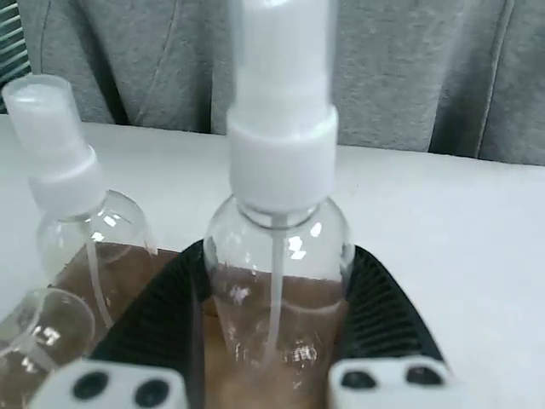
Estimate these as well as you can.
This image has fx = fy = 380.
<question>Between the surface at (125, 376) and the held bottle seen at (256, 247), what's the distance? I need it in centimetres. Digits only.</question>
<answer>4.5</answer>
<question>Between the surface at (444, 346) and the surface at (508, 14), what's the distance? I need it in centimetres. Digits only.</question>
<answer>20.8</answer>
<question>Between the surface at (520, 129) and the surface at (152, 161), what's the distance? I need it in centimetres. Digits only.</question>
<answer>29.2</answer>
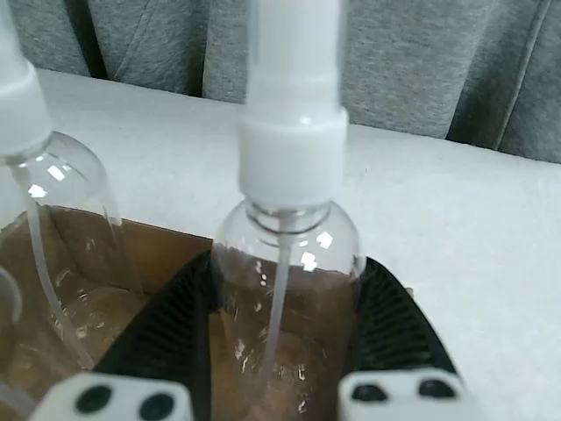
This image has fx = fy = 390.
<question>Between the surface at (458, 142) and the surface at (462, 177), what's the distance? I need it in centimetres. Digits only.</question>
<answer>5.2</answer>
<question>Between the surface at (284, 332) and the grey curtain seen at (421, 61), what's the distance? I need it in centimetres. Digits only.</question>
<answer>20.1</answer>
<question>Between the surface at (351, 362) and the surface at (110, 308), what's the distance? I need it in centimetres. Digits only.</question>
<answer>12.5</answer>
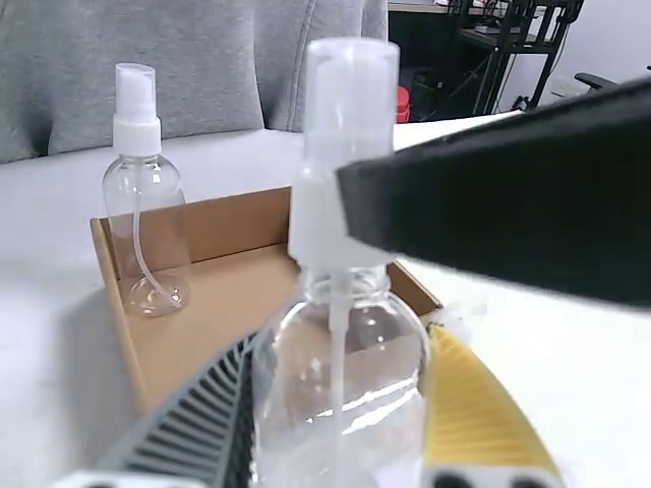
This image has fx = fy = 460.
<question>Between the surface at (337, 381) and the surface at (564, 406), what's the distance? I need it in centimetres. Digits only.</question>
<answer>22.8</answer>
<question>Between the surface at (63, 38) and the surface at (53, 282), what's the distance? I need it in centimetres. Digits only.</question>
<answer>19.7</answer>
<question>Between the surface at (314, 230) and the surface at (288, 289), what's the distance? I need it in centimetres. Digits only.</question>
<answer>23.2</answer>
